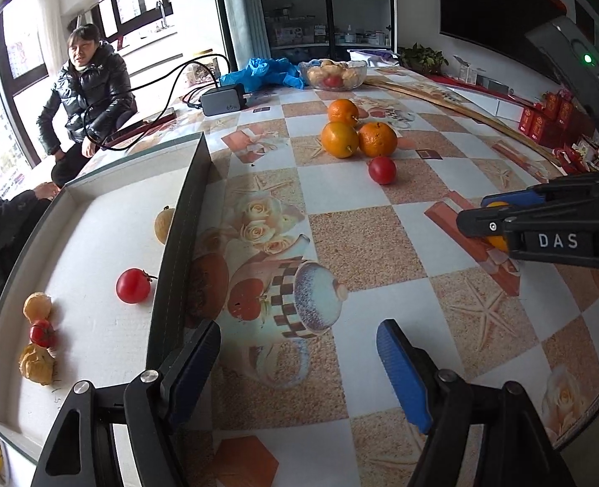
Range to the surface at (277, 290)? 14.1 centimetres
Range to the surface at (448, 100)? 36.5 centimetres
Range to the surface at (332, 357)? 11.4 centimetres
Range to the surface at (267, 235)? 16.9 centimetres
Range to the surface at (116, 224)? 20.0 centimetres
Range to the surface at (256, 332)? 12.5 centimetres
